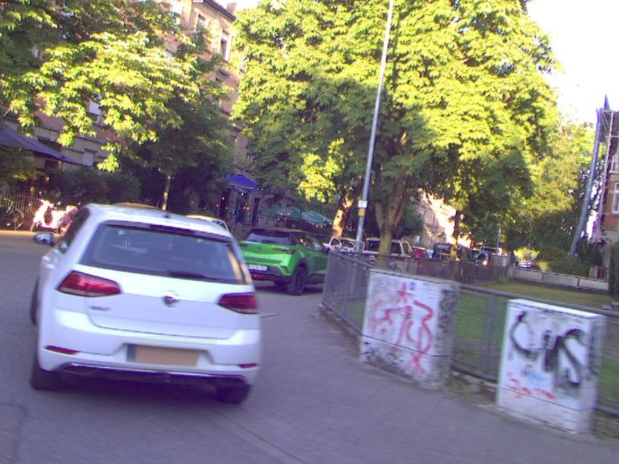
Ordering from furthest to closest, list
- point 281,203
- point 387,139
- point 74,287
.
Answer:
point 281,203 > point 387,139 > point 74,287

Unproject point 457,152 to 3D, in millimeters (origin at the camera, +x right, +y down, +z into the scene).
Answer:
(4703, -2462, 22051)

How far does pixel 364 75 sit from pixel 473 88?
11.5ft

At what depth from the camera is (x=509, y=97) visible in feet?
70.3

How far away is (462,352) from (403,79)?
12.7 meters

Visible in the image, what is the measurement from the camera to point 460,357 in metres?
8.54

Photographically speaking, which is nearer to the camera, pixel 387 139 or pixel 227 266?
pixel 227 266

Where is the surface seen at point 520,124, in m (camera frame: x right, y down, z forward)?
(6.53, -3.22, 21.43)

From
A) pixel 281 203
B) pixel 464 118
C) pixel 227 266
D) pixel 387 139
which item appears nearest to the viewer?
pixel 227 266

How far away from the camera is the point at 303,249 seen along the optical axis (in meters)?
16.6

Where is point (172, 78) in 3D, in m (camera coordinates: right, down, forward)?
(-3.94, -4.24, 19.35)

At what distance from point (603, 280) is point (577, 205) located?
1789 cm

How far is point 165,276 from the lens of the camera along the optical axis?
5.15 m

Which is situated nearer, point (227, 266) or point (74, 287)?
point (74, 287)

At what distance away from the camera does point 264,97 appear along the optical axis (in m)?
20.7

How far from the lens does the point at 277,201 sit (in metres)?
59.3

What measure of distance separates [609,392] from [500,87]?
12.6m

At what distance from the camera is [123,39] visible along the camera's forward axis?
786 inches

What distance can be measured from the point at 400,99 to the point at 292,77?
338 centimetres

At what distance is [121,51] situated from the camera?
1816 centimetres

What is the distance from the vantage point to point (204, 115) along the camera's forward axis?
27325 mm

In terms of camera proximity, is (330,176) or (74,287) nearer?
(74,287)

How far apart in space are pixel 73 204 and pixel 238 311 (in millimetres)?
23787
